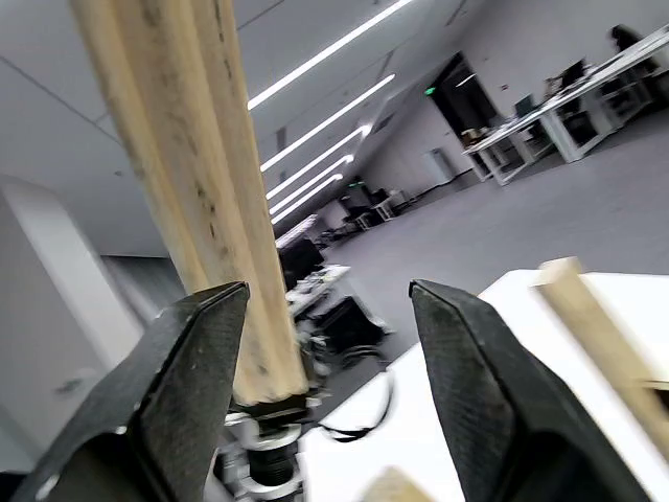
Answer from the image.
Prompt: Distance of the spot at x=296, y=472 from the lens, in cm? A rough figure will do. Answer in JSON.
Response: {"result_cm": 30}

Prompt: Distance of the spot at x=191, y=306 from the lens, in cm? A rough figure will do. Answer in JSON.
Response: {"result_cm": 7}

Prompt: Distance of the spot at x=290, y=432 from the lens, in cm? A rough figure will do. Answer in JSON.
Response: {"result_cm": 28}

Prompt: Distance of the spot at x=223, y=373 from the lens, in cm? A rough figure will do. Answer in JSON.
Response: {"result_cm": 8}

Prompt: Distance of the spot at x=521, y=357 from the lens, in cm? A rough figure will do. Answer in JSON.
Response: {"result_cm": 6}

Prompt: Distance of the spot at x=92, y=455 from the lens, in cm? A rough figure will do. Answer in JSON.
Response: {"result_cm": 5}

